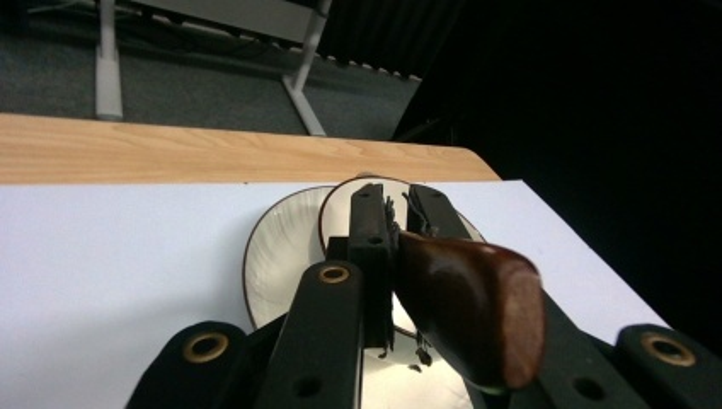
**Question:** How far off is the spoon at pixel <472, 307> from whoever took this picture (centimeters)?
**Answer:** 5.7 cm

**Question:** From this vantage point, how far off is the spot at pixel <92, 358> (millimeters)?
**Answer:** 168 mm

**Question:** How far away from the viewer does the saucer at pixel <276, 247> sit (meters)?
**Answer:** 0.234 m

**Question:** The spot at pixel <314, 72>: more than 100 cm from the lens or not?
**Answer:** yep

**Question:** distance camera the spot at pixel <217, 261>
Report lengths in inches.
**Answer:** 9.1 in

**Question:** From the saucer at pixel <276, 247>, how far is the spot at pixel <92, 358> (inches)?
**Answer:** 4.1 in

